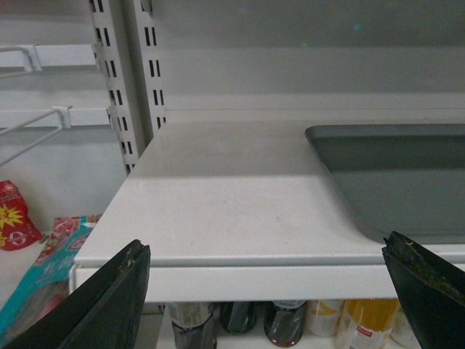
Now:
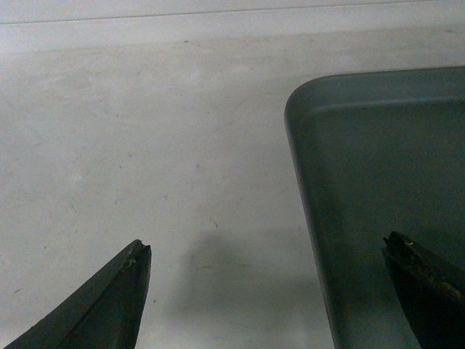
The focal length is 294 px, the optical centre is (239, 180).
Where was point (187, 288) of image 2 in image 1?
[280, 172]
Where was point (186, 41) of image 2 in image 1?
[260, 120]
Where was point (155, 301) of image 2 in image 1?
[271, 174]
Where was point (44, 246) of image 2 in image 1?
[230, 165]
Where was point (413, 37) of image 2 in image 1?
[359, 122]
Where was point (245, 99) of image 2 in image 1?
[290, 136]
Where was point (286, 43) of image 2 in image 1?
[304, 122]
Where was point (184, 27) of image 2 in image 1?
[260, 114]
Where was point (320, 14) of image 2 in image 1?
[318, 111]
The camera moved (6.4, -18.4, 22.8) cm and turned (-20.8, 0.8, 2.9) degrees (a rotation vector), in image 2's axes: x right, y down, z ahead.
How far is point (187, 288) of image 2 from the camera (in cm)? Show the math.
Match in image 1: (280, 172)
Lens distortion: small
Corrected for the turn = (280, 172) rotated by (20.8, -0.8, -2.9) degrees = (276, 57)
Shift in y = 57 − 288 = -231 px
Pixels from centre = 57 − 180 = -123 px
Depth = (focal length × move down − pixels from centre × move ahead) ÷ shift = (294 × (-18.4) − (-123) × 22.8) ÷ (-231) = (-5409.6 − (-2804.4)) ÷ (-231) = -2605.2 ÷ (-231) = 11.3 cm
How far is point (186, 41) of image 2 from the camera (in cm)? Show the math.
Match in image 1: (260, 120)
Lens distortion: small
Corrected for the turn = (260, 120) rotated by (20.8, -0.8, -2.9) degrees = (252, -7)
Shift in x = 252 − 186 = 66 px
Pixels from centre = 252 − 239 = 13 px
Depth = (focal length × move right − pixels from centre × move ahead) ÷ shift = (294 × 6.4 − 13 × 22.8) ÷ 66 = (1881.6 − 296.4) ÷ 66 = 1585.2 ÷ 66 = 24.0 cm
